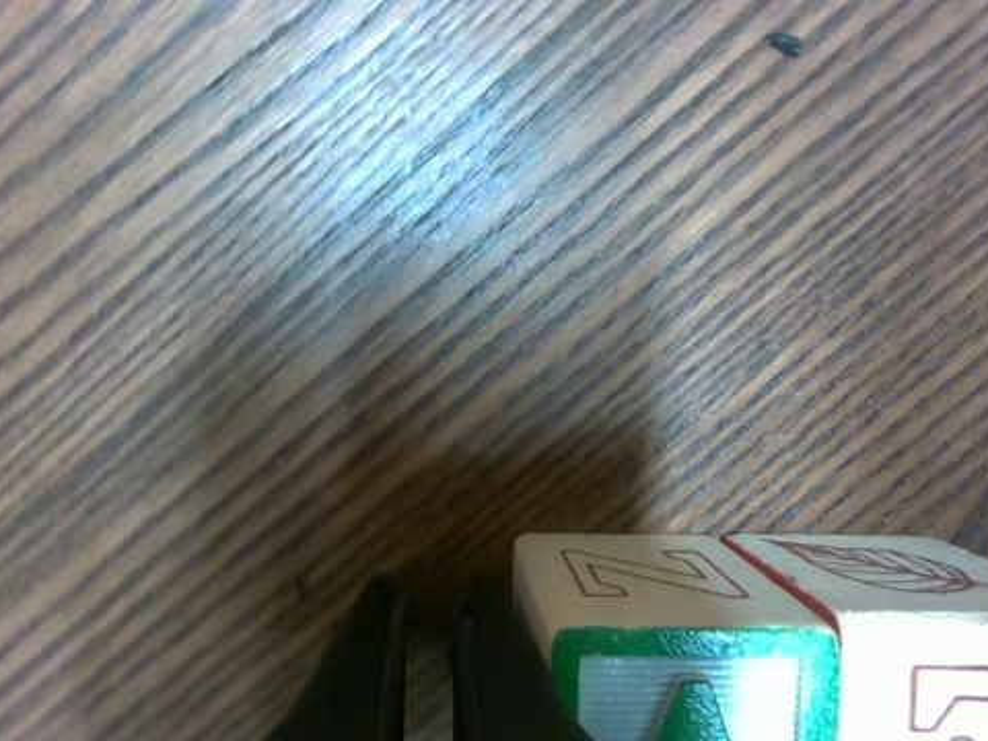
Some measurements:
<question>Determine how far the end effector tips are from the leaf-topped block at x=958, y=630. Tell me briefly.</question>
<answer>6.3 centimeters in a straight line.</answer>
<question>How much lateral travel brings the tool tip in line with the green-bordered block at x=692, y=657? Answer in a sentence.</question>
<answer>It comes to 2.9 centimeters right.</answer>
